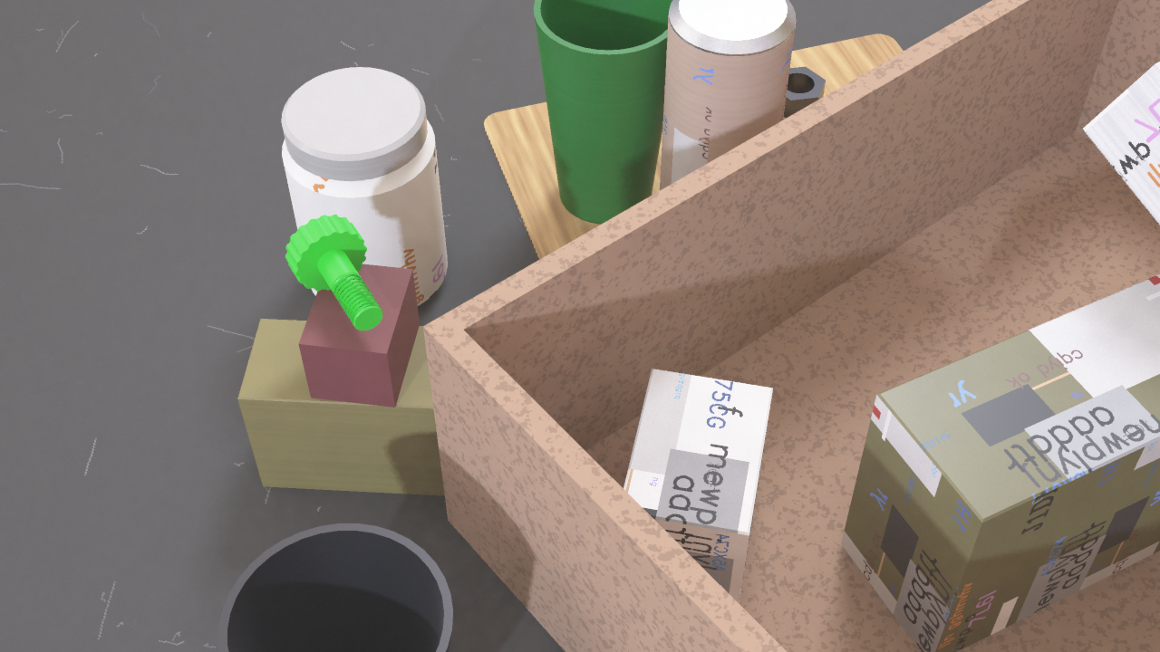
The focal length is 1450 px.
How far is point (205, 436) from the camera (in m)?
0.625
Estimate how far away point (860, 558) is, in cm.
56.9
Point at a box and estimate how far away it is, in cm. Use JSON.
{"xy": [701, 466], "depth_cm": 53.2}
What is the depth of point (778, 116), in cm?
62.8
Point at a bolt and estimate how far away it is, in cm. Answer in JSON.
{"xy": [334, 266], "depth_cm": 53.7}
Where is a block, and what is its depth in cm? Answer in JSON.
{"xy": [356, 352], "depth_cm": 53.7}
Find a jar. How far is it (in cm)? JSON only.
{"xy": [369, 167], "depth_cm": 59.8}
